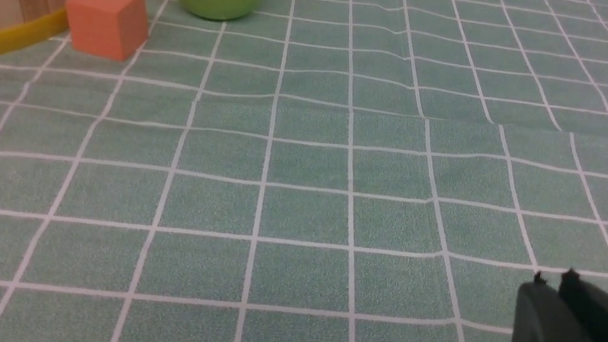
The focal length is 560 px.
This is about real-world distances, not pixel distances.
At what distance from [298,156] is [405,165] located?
2.51 inches

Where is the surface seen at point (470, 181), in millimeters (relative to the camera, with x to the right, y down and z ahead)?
(98, 6, 326)

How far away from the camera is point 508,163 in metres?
0.342

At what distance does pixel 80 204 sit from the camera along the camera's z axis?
0.283 m

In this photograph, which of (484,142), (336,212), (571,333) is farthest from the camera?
(484,142)

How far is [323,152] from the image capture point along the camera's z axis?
1.088 feet

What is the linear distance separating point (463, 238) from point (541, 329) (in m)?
0.208

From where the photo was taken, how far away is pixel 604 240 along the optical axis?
301 mm

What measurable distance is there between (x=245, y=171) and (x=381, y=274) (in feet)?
0.318

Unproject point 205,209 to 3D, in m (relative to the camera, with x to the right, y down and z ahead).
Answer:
(-0.050, 0.019, 0.288)

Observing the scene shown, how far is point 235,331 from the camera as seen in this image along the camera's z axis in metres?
0.238

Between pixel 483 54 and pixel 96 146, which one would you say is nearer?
pixel 96 146

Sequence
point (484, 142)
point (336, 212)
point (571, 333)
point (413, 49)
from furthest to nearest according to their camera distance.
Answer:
point (413, 49)
point (484, 142)
point (336, 212)
point (571, 333)

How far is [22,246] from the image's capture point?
10.29 inches

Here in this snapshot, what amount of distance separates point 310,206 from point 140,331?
0.348 feet

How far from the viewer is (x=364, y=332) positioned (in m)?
0.244

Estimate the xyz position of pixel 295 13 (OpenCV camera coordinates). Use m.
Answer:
(-0.006, -0.127, 0.460)

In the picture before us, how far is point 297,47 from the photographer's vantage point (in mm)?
420

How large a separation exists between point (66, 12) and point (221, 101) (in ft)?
0.423

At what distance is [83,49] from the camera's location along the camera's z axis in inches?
15.00

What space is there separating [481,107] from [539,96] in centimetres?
5.4

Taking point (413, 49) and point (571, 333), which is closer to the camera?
point (571, 333)

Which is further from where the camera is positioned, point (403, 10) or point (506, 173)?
point (403, 10)
